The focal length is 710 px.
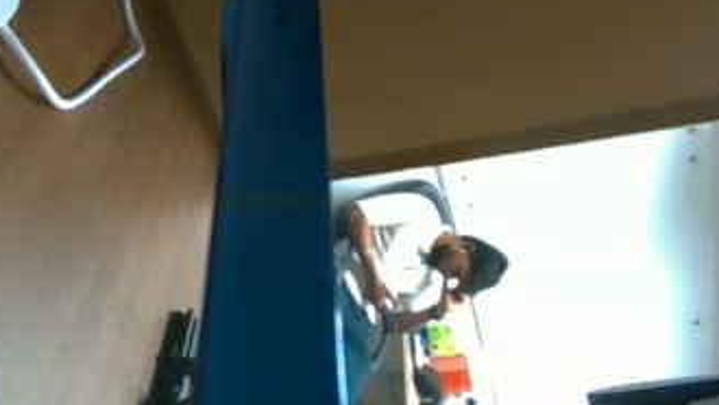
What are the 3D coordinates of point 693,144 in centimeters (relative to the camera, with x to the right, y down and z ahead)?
(129.7, -23.3, 290.8)

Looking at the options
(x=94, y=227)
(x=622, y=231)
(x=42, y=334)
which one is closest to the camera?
(x=42, y=334)

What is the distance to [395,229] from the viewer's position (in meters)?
2.925

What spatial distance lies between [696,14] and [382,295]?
2051 mm

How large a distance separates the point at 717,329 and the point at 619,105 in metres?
2.877

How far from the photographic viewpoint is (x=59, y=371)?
49.2 cm

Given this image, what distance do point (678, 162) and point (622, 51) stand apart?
2278 millimetres

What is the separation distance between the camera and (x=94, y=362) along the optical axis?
54.0 centimetres

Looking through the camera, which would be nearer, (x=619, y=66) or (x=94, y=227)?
(x=94, y=227)

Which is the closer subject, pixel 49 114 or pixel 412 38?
pixel 49 114

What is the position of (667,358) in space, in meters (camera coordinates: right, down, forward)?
(1.425, 0.721, 3.524)

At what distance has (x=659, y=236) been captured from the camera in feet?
10.346

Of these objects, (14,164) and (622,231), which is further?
(622,231)

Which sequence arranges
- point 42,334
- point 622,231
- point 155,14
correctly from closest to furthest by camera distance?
point 42,334
point 155,14
point 622,231

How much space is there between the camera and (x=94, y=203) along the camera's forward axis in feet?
1.915

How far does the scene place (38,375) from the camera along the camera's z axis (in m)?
0.468

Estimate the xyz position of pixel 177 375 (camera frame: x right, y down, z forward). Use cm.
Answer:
(-17.0, 16.0, 65.3)

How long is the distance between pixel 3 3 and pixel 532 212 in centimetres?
282.0

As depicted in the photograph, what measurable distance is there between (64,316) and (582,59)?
0.672m

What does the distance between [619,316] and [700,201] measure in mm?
665

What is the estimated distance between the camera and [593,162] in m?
2.969

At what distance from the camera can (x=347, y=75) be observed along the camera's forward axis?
0.913 metres

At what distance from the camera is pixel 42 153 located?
52.1 cm
